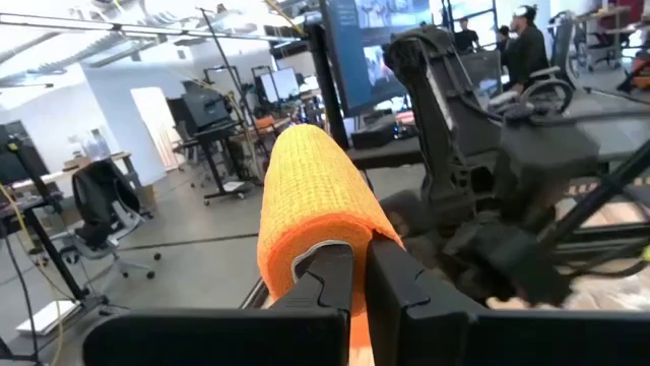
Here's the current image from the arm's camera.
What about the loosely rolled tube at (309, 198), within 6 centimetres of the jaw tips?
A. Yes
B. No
A
